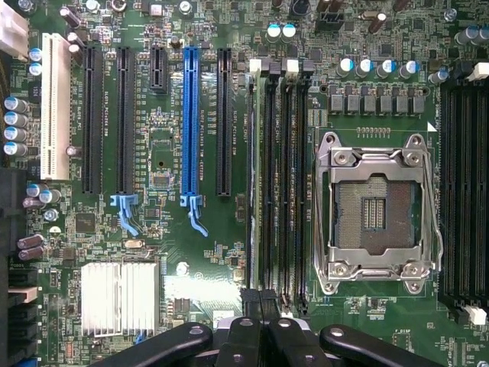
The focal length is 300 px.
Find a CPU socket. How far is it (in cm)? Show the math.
Pixel: (374, 196)
Endpoints: (378, 148), (378, 280)
Size in the image = 280 - 148 = 132 px
True size ≈ 8.3 cm
Depth = focal length * true size / size in the image = 300 * 8.3 / 132 = 18.9 cm
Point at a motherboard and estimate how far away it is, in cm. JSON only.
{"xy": [204, 151], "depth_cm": 19.2}
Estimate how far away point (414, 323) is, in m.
0.195
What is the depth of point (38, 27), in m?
0.189
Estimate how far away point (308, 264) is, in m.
0.192
